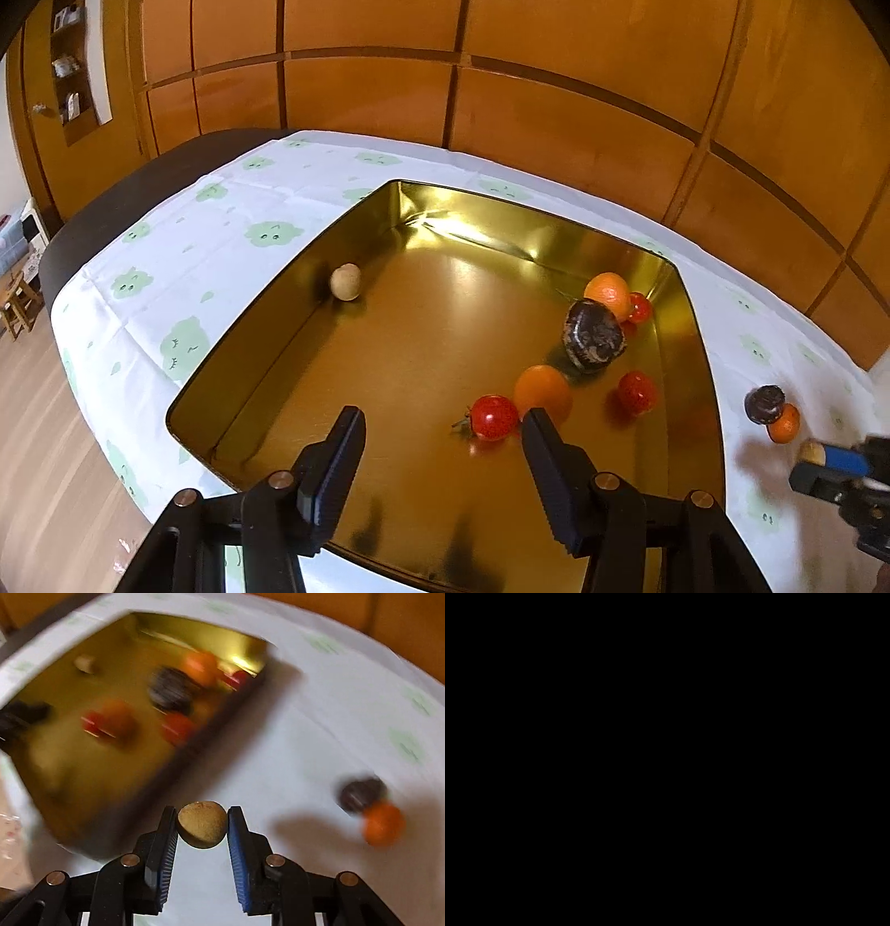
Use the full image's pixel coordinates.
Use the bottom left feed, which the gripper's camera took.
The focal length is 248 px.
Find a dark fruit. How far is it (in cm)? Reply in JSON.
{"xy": [362, 793], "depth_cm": 17.0}
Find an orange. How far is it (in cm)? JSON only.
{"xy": [383, 824], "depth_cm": 15.3}
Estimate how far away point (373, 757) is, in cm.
21.6
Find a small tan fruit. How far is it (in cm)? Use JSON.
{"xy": [201, 824], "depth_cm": 10.7}
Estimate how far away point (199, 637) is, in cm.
31.0
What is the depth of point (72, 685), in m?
0.345
